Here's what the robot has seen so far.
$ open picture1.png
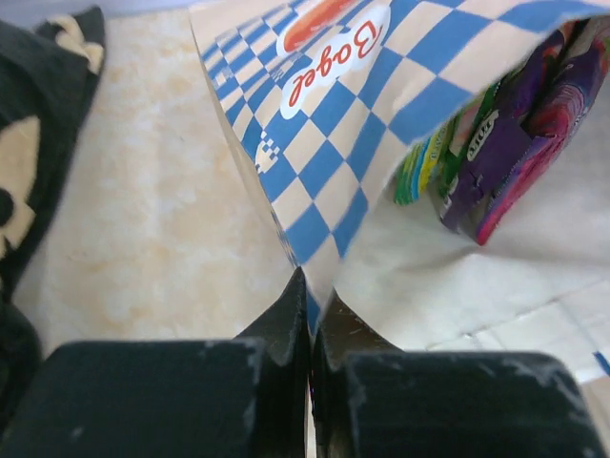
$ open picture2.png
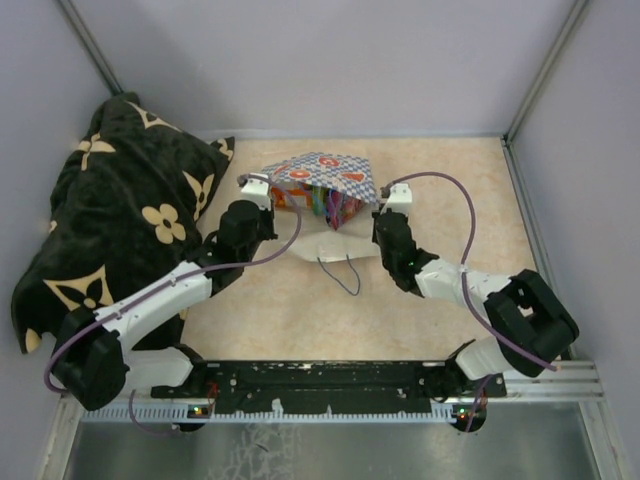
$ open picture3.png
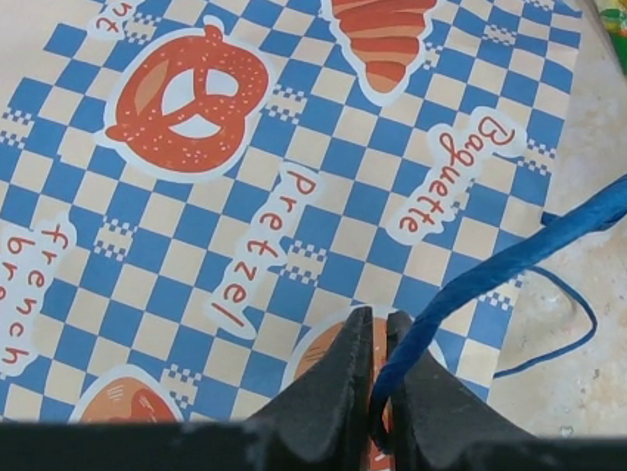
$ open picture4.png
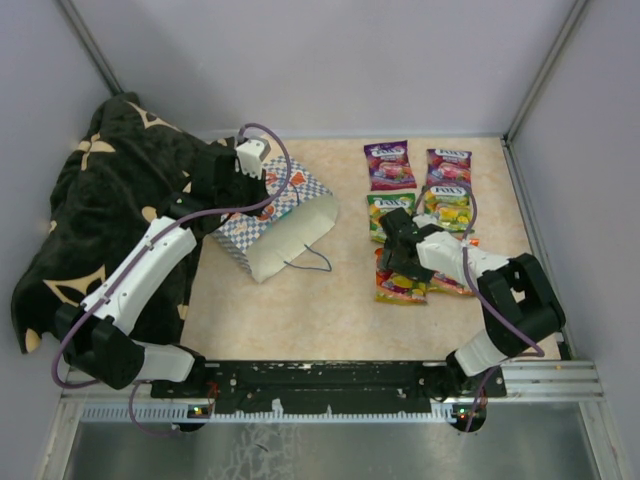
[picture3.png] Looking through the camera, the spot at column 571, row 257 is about 36.7 centimetres away.
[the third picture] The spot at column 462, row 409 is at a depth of 8.3 centimetres.
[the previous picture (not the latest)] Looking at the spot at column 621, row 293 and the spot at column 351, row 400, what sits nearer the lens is the spot at column 351, row 400.
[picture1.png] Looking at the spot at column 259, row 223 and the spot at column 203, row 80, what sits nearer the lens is the spot at column 259, row 223.
